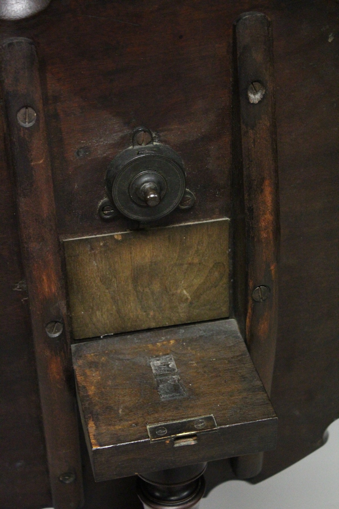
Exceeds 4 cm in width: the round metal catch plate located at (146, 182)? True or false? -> True
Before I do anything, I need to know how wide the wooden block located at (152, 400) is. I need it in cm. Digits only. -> 13.8
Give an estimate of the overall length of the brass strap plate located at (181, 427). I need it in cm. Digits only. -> 4.9
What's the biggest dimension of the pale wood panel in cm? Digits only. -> 12.6
